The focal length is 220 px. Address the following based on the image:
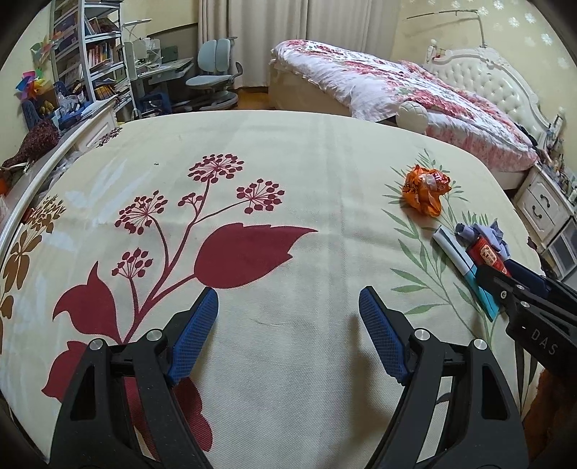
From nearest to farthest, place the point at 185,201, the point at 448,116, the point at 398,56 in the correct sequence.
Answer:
the point at 185,201, the point at 448,116, the point at 398,56

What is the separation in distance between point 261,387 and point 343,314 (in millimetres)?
62

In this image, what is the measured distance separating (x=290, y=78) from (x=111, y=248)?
148.9 cm

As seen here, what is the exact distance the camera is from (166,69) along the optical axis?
4.069 ft

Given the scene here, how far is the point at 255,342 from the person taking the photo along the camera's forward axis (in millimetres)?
108

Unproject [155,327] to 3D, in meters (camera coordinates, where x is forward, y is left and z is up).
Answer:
(0.107, 0.080, -0.056)

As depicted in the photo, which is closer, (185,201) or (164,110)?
(185,201)

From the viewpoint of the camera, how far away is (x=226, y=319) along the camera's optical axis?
0.379 feet

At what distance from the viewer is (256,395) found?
0.293 feet

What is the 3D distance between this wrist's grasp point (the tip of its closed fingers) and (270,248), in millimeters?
32

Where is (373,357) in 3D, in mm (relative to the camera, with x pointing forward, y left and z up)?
(103, -47, -69)

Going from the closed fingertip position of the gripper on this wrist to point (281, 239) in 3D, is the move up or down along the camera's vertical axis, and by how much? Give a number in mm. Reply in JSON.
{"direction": "up", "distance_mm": 31}

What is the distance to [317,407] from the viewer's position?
8.6cm

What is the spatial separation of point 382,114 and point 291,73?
921mm

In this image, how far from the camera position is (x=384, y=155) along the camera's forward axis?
0.240m

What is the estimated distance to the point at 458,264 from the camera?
0.137 m

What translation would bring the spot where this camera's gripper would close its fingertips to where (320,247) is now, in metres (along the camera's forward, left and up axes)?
(0.020, -0.022, 0.025)

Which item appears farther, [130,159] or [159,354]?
[130,159]

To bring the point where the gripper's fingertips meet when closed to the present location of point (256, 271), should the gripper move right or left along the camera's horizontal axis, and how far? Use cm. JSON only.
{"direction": "left", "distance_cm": 2.0}

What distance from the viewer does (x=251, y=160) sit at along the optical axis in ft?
0.710

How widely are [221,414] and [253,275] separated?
8.5 centimetres

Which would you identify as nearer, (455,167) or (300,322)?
(300,322)

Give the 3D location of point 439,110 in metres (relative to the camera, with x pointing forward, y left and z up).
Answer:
(0.525, -0.491, 0.404)

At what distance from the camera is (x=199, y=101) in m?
1.933

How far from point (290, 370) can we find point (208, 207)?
134 mm

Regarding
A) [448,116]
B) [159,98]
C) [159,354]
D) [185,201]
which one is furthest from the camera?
[159,98]

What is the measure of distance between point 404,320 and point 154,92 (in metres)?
2.103
